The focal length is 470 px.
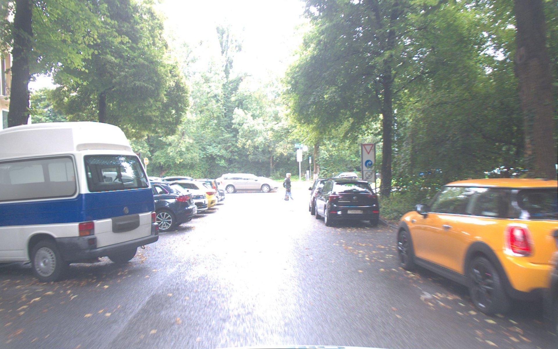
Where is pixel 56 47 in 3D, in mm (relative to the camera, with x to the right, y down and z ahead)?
(-6833, -3545, 14096)

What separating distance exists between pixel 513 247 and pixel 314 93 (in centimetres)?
1856

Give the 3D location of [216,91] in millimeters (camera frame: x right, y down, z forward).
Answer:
(-9819, -11192, 68389)

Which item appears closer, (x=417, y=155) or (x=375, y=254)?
(x=375, y=254)

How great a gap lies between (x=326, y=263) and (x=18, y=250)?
16.2ft

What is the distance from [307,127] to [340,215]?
33.1ft

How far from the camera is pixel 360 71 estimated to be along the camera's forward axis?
22.6 meters

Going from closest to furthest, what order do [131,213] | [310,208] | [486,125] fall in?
[131,213] → [486,125] → [310,208]

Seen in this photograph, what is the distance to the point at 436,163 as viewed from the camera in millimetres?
15317

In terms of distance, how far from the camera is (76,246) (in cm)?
676

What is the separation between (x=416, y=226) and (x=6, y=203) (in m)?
6.35

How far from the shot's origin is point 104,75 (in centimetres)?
2005

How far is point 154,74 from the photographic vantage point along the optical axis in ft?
64.0

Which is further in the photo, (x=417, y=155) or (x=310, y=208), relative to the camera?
(x=310, y=208)

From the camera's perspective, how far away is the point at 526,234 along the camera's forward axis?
4848 mm

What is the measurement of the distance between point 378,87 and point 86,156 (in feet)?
51.1

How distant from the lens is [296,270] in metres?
7.46

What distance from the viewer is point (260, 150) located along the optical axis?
77.6m

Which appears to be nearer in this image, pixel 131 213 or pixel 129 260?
pixel 131 213

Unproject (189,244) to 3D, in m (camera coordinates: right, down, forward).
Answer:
(-2.08, 1.53, 10.33)

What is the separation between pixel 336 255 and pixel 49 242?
491 cm

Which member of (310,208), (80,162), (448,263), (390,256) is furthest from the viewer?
(310,208)

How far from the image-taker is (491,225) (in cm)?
527
